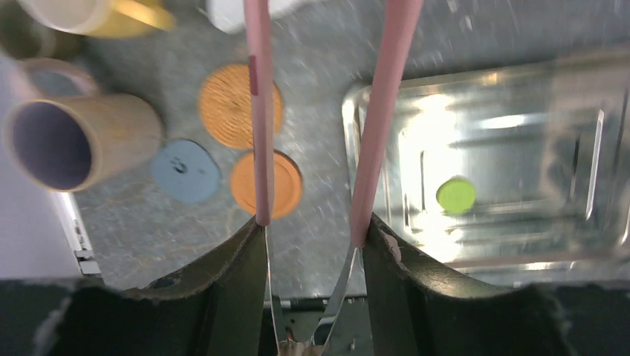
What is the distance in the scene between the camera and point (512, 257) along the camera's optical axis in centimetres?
41.2

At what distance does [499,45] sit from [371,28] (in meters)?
0.137

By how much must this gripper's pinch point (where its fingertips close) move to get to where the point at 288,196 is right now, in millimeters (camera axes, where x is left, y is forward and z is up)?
(37, 254, -4)

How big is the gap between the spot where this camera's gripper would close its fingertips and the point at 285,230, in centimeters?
28.3

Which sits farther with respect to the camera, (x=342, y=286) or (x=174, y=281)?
(x=342, y=286)

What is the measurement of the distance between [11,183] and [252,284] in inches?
20.01

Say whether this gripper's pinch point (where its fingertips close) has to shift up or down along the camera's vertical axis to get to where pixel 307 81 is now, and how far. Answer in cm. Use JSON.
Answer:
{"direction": "up", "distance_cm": 13.0}

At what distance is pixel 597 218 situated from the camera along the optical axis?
389 millimetres

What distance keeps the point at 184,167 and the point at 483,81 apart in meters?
0.368

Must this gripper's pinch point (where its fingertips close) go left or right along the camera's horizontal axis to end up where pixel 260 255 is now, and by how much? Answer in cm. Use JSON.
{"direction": "left", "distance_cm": 2.0}

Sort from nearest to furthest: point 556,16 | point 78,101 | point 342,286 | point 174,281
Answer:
point 174,281, point 78,101, point 556,16, point 342,286

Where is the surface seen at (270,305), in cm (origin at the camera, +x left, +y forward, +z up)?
(7.1, 46.0, -18.2)

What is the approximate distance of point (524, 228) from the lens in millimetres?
399

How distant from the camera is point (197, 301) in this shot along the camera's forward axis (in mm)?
59

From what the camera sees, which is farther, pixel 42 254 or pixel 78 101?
pixel 42 254

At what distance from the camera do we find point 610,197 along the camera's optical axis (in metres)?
0.380

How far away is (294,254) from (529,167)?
1.016ft

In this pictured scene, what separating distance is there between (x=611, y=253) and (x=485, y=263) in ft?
0.504

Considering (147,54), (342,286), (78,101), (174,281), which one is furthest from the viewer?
(342,286)

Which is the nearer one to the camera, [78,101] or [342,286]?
[78,101]

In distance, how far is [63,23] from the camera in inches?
10.70

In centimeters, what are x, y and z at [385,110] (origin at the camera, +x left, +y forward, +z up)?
(-2.1, 10.3, 2.2)

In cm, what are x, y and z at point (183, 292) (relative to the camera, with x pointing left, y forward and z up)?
(2.7, 6.3, -2.2)

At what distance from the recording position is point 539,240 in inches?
15.88

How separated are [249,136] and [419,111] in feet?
0.657

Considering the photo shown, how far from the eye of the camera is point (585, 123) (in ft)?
1.171

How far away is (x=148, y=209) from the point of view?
431 millimetres
